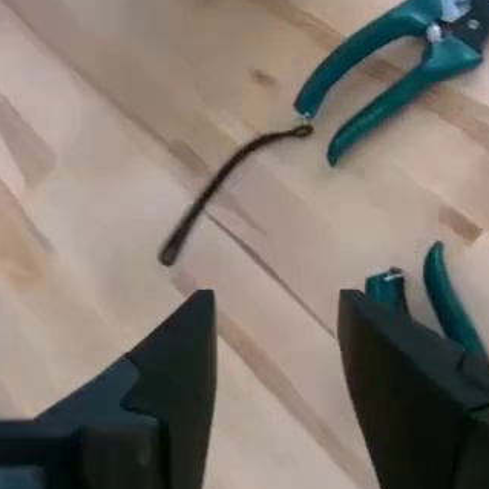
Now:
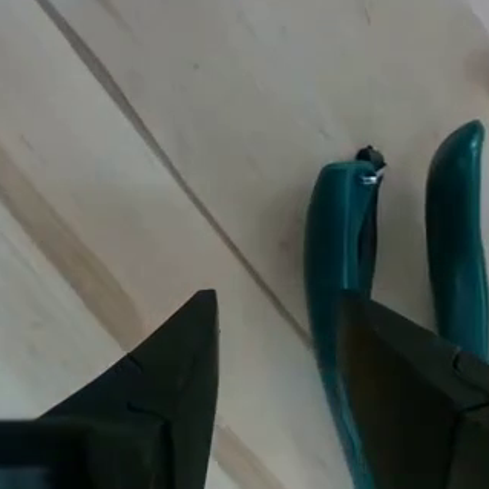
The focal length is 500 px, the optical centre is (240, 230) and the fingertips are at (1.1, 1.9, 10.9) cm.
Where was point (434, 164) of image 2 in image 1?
[424, 267]
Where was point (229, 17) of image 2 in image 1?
[313, 220]
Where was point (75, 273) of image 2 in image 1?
[250, 359]
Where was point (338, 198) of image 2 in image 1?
[375, 289]
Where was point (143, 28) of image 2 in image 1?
[274, 234]
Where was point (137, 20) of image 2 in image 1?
[271, 231]
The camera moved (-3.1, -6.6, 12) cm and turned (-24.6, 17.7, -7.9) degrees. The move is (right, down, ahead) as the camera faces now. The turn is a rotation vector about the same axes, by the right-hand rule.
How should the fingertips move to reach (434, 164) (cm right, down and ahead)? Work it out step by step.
In image 1: (424, 267)
Lens distortion: small
Without the rotation = (424, 267) rotated by (24.6, -17.7, 7.9) degrees = (274, 63)
Shift in x = 274 − 434 = -160 px
Pixels from centre = 274 − 240 = 34 px
Depth = (focal length × move right − pixels from centre × move ahead) / shift = (500 × (-3.1) − 34 × 12) / (-160) = (-1550 − 408) / (-160) = -1958 / (-160) = 12.2 cm
Right of the camera = (x − centre x) × depth / focal length = (434 − 240) × 12.2 / 500 = 4.7 cm
Down from the camera = (y − centre y) × depth / focal length = (164 − 230) × 12.2 / 500 = -1.6 cm
From the fingertips = (right, down, depth) − fingertips = (4.7, -1.6, 12.2) − (1.1, 1.9, 10.9) = (3.6, -3.5, 1.3) cm
Would the fingertips close on that exact spot? no
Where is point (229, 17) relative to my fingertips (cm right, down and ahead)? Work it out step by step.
In image 1: (313, 220)
Lens distortion: small
Without the rotation = (313, 220) rotated by (24.6, -17.7, 7.9) degrees = (172, -12)
Shift in x = 172 − 229 = -57 px
Pixels from centre = 172 − 240 = -68 px
Depth = (focal length × move right − pixels from centre × move ahead) / shift = (500 × (-3.1) − (-68) × 12) / (-57) = (-1550 − (-816)) / (-57) = -734 / (-57) = 12.9 cm
Right of the camera = (x − centre x) × depth / focal length = (229 − 240) × 12.9 / 500 = -0.3 cm
Down from the camera = (y − centre y) × depth / focal length = (17 − 230) × 12.9 / 500 = -5.5 cm
From the fingertips = (right, down, depth) − fingertips = (-0.3, -5.5, 12.9) − (1.1, 1.9, 10.9) = (-1.4, -7.4, 2.0) cm
Would the fingertips close on that exact spot? no
